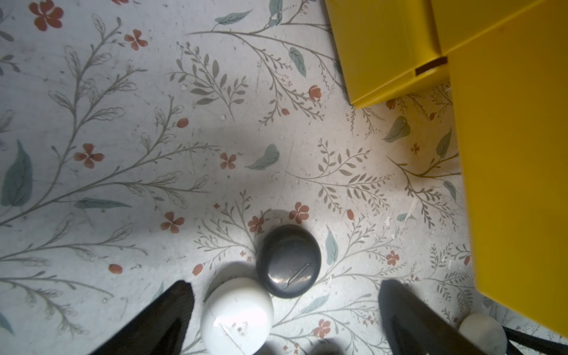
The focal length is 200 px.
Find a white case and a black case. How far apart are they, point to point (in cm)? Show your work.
White case: at (236, 316), depth ≈ 12.9 cm
Black case: at (289, 261), depth ≈ 13.9 cm
Offset across the image ≈ 4.6 cm
Depth offset = 13.9 - 12.9 = 1.0 cm
Distance = √(offset across the image² + depth offset²) = √(4.6² + 1.0²) = 4.7 cm
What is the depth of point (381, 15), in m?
0.11
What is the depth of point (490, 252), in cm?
10.2
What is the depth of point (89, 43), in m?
0.12
